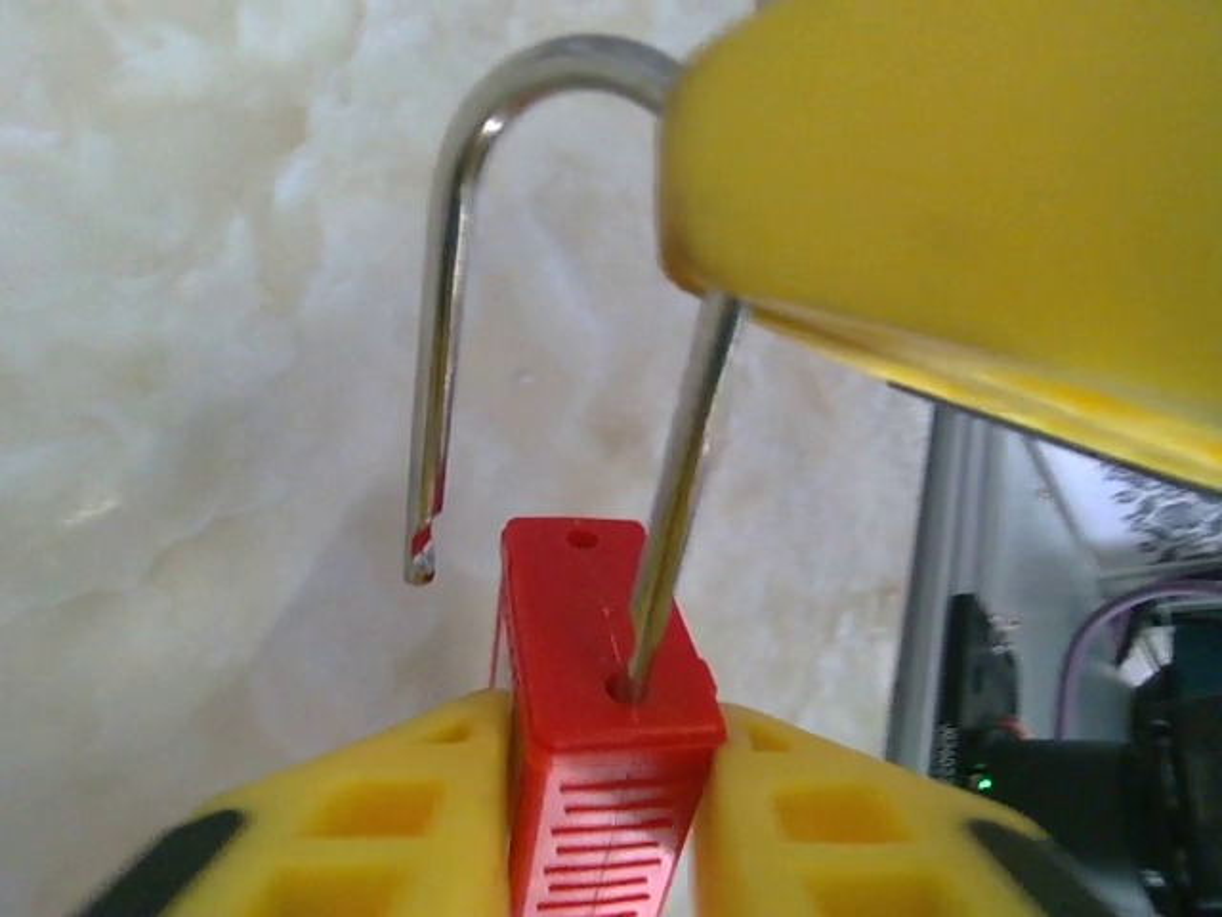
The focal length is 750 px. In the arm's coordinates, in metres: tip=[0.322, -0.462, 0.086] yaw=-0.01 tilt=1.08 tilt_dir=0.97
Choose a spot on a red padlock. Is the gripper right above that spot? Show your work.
Red padlock: at (596, 660)
Going straight down, the gripper lands at: (332, 741)
Offset right in the image ≈ -0.010 m, ignoring height (the point only appears right of the landing spot because of the viewpoint)
Offset up in the image ≈ 0.008 m
Image right, in the arm's axes = (cos(yaw), sin(yaw)) = (cos(-0.01), sin(-0.01)) = (1.000, -0.010)
Image up, in the arm's axes = (-sin(yaw), cos(yaw)) = (0.010, 1.000)
Move = offset right × image right + offset up × image up = -0.010 × (1.000, -0.010) + 0.008 × (0.010, 1.000) = (-0.010, 0.008) m
New position = tip + move = (0.322, -0.462) + (-0.010, 0.008) = (0.312, -0.454) m
Distance to move = √((-0.010)² + 0.008²) = 0.013 m
Lined up (within 0.02 m)? 0.013 < 0.02, so yes
